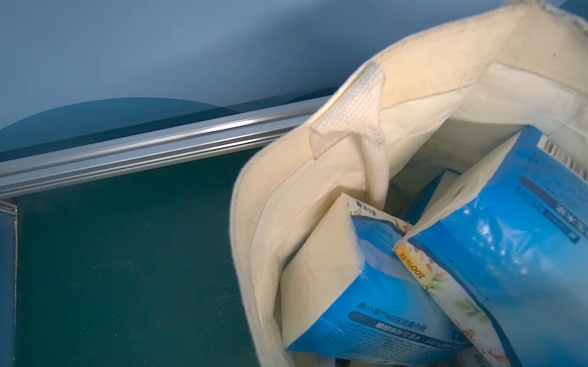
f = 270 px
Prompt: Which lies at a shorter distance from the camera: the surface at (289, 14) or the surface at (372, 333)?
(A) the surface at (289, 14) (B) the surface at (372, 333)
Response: B

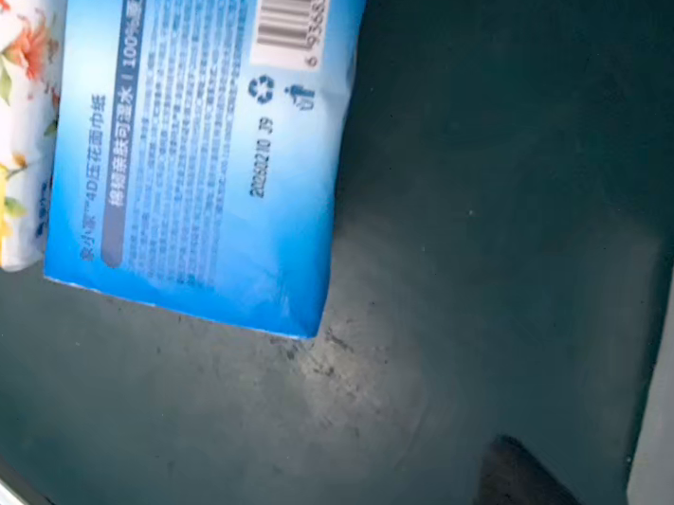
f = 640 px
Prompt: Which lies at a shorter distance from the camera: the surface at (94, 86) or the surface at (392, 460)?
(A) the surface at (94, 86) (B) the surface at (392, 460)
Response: A

